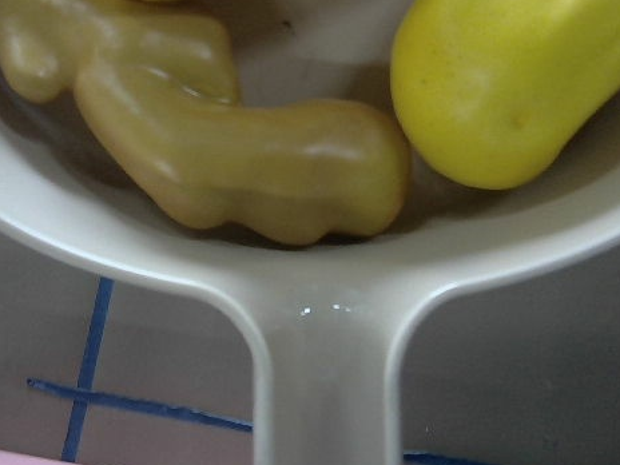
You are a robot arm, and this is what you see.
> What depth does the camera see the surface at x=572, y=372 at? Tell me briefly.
About 44.5 cm.
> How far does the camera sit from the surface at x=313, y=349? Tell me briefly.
12.7 cm.
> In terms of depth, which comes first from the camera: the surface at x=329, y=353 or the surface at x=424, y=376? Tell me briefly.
It's the surface at x=329, y=353.
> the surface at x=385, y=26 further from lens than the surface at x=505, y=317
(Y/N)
N
